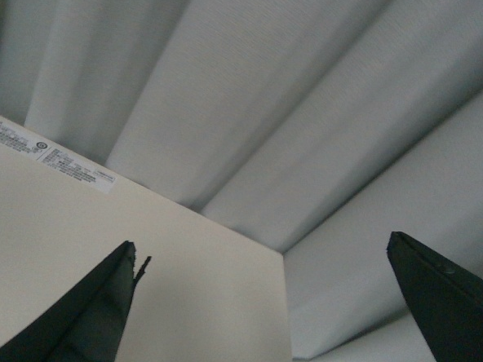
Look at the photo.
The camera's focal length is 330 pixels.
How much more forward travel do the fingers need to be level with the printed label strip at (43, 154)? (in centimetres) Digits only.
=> 16.3
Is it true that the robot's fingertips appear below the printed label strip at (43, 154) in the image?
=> yes
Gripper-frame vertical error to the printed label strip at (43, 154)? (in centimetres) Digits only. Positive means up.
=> -5.4
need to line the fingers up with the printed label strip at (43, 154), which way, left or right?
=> left
